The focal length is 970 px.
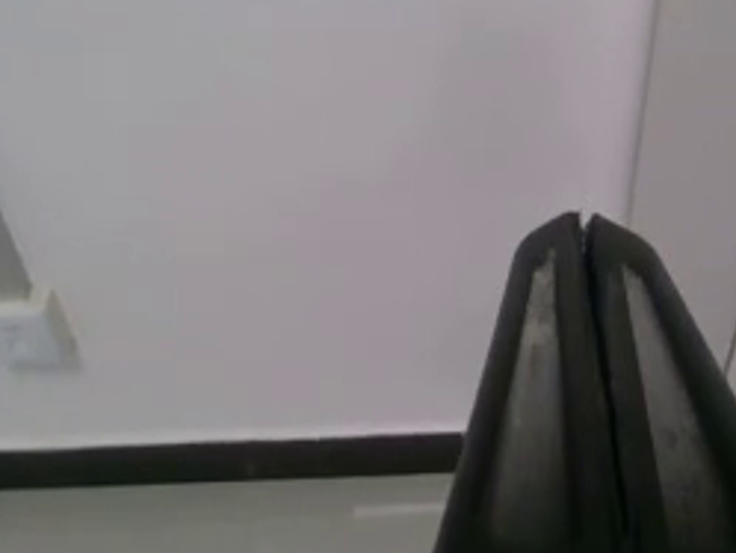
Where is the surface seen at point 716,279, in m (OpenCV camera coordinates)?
(0.236, 0.002, 0.632)

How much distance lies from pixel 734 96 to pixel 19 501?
39.11 inches

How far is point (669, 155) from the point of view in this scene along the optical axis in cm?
74.2

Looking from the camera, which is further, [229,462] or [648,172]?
[229,462]

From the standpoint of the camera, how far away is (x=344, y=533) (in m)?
1.159

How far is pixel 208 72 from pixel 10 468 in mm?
618

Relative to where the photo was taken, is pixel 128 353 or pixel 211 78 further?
pixel 128 353

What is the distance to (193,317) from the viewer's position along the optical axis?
104.2 cm

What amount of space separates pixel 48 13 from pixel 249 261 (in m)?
0.292

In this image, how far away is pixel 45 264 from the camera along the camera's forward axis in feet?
3.260

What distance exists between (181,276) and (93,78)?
0.229m

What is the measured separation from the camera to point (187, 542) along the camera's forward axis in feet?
3.854

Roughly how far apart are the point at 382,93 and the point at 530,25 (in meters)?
0.139

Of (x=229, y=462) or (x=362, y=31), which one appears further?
(x=229, y=462)

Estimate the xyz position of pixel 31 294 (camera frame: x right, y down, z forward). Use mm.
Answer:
(-327, 18, 1015)

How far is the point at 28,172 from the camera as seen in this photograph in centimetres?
92.0

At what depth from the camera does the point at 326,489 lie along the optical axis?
1.202 meters

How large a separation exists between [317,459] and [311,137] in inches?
18.20

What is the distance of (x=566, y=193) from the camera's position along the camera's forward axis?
35.71 inches

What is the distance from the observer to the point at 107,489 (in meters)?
1.233

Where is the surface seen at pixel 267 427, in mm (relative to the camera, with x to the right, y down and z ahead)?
(-113, 177, 1166)
